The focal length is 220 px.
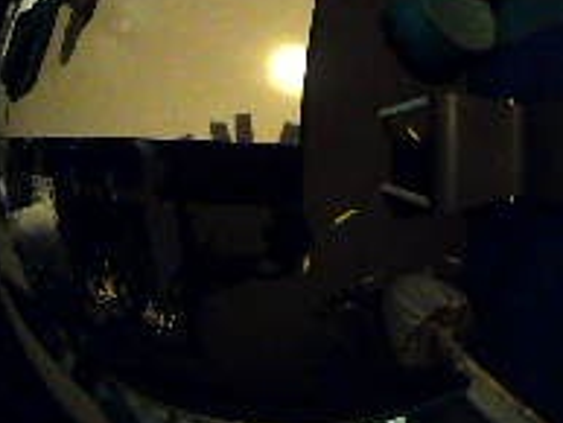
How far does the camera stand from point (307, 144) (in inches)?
39.54

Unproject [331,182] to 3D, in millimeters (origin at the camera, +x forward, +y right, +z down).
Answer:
(1050, 233, -138)

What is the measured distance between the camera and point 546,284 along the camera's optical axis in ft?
1.85

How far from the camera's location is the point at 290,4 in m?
0.20

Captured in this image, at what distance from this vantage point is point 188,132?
254 mm

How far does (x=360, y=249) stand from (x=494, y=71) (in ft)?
4.20

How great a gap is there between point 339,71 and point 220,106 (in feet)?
3.02

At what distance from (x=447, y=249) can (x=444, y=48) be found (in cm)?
121.7

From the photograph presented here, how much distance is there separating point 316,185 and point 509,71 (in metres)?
1.21

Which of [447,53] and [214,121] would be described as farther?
[447,53]

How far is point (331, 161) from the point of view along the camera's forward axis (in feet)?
3.36

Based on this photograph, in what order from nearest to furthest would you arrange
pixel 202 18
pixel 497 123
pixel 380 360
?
pixel 202 18 < pixel 497 123 < pixel 380 360

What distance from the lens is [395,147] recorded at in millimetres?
986

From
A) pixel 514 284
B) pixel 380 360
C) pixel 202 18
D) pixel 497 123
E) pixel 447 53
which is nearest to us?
pixel 202 18

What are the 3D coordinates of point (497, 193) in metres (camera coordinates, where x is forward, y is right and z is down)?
(0.571, 0.810, -0.025)

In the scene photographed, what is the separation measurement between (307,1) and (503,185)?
93.6 centimetres

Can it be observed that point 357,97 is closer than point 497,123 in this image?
No

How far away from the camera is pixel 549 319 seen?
0.54 meters

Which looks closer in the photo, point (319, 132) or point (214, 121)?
point (214, 121)

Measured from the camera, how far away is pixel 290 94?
23.6 centimetres

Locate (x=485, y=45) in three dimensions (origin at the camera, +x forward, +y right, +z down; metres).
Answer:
(0.511, 0.882, -0.769)

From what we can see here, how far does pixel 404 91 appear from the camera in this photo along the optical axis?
0.90 m

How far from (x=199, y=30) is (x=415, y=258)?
1.39 meters
